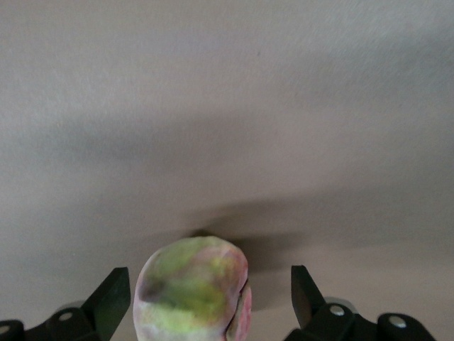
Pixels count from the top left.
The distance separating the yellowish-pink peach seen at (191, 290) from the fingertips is 22 millimetres.
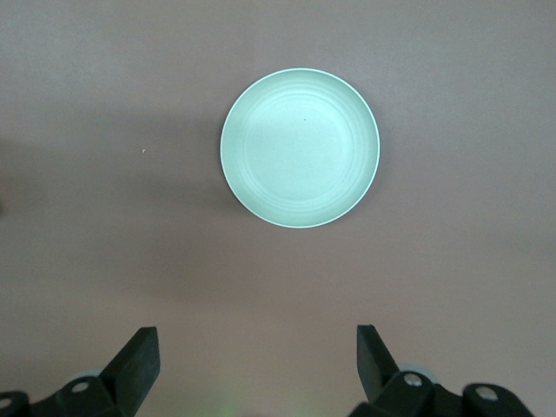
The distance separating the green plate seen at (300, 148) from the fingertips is 365 millimetres.
